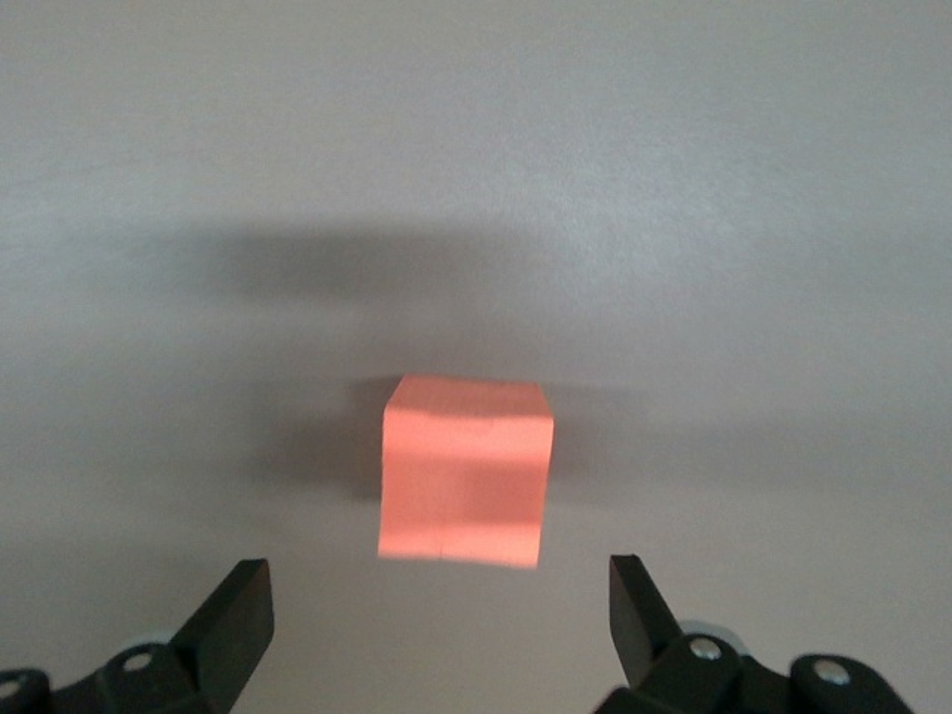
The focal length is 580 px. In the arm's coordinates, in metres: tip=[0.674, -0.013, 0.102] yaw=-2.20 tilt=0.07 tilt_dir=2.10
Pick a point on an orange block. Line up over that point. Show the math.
Orange block: at (467, 445)
Where the gripper would land: (454, 484)
Error right in the image ≈ 0.005 m
Error up in the image ≈ 0.016 m
Image right, in the arm's axes = (cos(yaw), sin(yaw)) = (cos(-2.20), sin(-2.20)) = (-0.589, -0.808)
Image up, in the arm's axes = (-sin(yaw), cos(yaw)) = (0.808, -0.589)
Move = error right * image right + error up * image up = 0.005 * (-0.589, -0.808) + 0.016 * (0.808, -0.589) = (0.010, -0.013) m
Goal = tip + move = (0.674, -0.013) + (0.010, -0.013) = (0.684, -0.026) m
Distance to move = sqrt(0.010^2 + (-0.013)^2) = 0.016 m
Lined up to begin with (within 0.02 m)? 0.016 < 0.02, so yes
